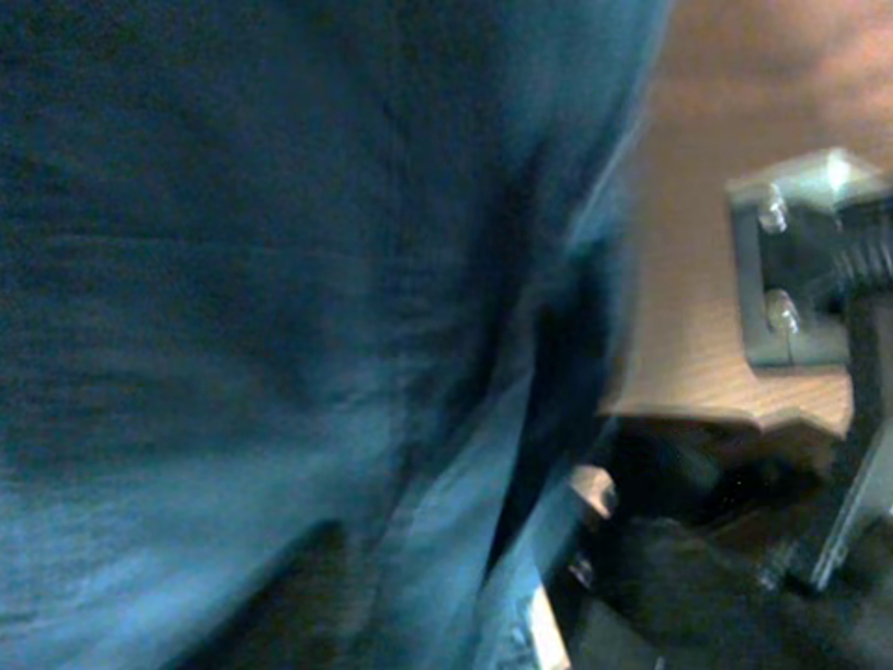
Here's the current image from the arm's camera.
- Along the gripper's pointing direction, how far is the fingertip plane from the garment located at (265, 203)?
- 9.2 cm
- What left/right and up/down correction puts the garment located at (265, 203) dead ahead of the jaws?
- Left by 6.5 cm, then up by 3.2 cm
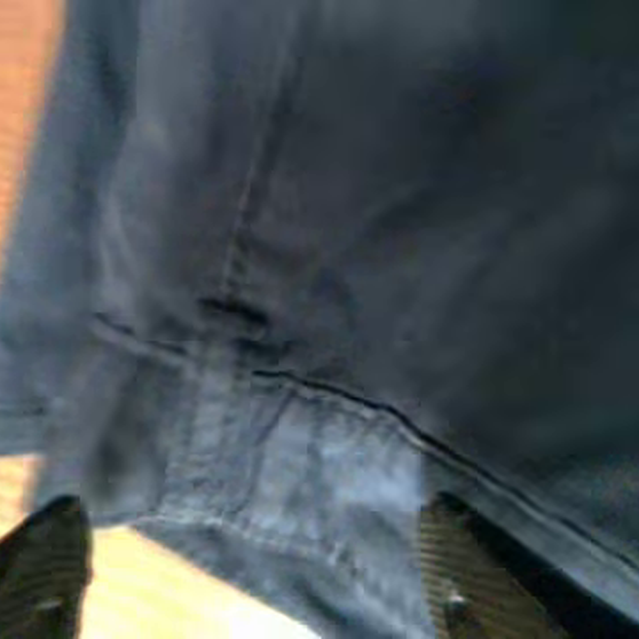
- Along the gripper's pointing direction, how far is the fingertip plane from the garment located at (410, 272)?
- 1.8 cm
- What left/right and up/down correction puts the garment located at (410, 272) dead ahead of the jaws?
- Right by 2.6 cm, then up by 3.8 cm
